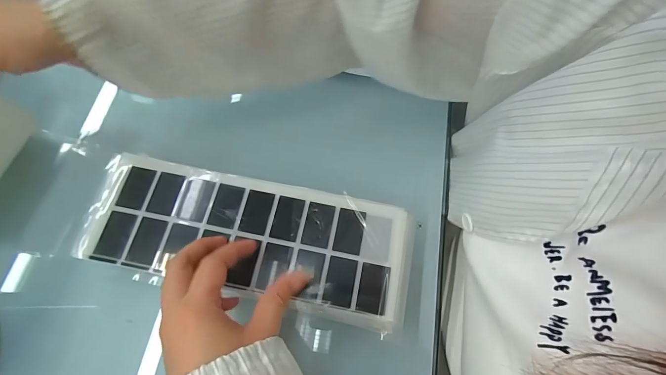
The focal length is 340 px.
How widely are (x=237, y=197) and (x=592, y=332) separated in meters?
0.275

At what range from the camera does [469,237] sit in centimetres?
29.4

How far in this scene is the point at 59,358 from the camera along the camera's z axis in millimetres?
410

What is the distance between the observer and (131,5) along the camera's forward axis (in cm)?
23.8

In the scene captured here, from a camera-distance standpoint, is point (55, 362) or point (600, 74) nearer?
point (600, 74)

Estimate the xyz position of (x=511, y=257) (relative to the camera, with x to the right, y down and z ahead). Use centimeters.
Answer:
(13.3, 5.2, 25.1)

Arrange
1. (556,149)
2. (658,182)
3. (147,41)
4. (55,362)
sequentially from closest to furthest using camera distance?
(658,182) < (556,149) < (147,41) < (55,362)

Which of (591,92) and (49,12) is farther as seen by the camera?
(49,12)

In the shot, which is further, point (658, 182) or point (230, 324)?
point (230, 324)

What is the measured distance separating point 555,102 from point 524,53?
0.043 m

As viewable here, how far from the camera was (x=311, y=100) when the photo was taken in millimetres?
369

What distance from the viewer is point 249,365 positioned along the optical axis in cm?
19.5

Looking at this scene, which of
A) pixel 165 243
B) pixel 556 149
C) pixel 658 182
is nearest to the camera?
pixel 658 182

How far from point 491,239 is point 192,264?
9.16 inches

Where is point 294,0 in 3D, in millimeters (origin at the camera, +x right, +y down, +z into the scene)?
(-30, -143, 257)

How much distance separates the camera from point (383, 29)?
254mm

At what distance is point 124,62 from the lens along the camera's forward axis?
26.5 centimetres

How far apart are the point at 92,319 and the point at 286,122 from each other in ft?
1.298

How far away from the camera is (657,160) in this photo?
163 mm

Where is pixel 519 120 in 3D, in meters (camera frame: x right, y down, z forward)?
(0.134, -0.048, 0.242)

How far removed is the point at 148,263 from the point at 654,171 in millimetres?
349

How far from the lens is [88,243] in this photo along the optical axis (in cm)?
29.1

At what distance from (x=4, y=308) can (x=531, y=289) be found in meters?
0.490
